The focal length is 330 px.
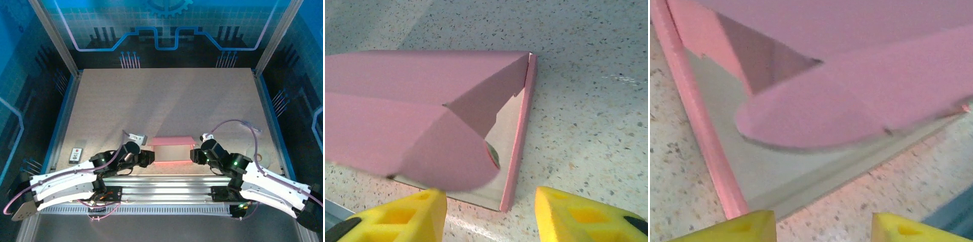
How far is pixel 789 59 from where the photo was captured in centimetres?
8.8

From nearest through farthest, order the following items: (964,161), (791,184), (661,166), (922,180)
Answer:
(661,166) < (791,184) < (922,180) < (964,161)

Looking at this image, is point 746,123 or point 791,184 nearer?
point 746,123

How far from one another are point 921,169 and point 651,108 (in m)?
0.197

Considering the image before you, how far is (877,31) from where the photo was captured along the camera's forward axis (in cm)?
9.9

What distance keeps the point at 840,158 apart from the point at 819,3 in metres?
0.122

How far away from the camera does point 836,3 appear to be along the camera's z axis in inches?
5.13

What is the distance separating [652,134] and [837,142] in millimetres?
146

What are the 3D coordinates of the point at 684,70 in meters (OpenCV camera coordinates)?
(-0.065, -0.026, 0.171)

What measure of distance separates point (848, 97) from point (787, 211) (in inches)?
5.88

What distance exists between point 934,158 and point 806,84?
228 millimetres

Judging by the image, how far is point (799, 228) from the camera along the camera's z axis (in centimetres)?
20.4

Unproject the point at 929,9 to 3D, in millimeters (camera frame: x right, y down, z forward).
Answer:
(45, -43, 124)

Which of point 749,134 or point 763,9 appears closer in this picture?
point 749,134

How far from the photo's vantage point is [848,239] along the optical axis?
219 millimetres

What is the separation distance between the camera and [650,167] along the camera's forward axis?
0.565 feet

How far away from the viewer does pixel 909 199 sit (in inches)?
9.85

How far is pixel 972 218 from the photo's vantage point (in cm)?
28.3

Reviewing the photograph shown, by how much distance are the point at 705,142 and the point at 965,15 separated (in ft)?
0.443

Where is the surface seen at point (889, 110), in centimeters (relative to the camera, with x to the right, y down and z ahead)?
(1.5, -0.2, 6.3)

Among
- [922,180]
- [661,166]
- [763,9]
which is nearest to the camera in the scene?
[763,9]

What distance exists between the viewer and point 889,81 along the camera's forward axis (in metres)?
0.072

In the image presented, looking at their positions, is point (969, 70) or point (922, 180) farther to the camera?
point (922, 180)
